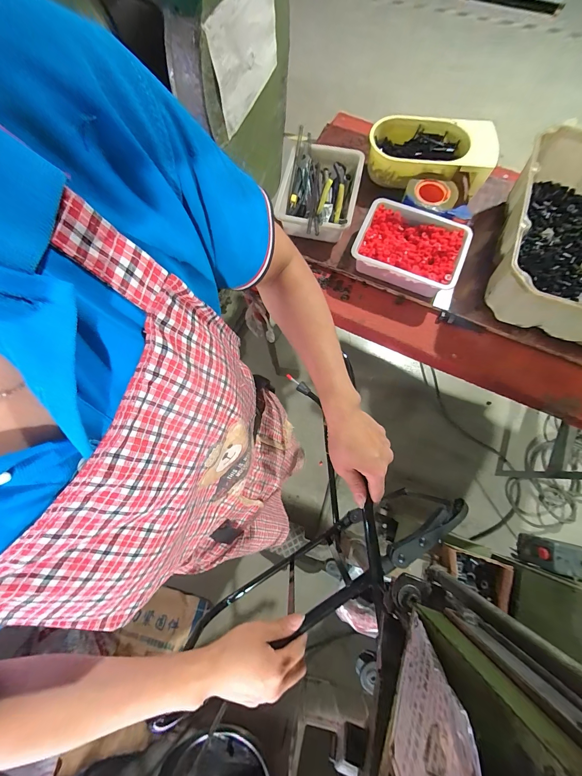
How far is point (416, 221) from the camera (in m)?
0.66
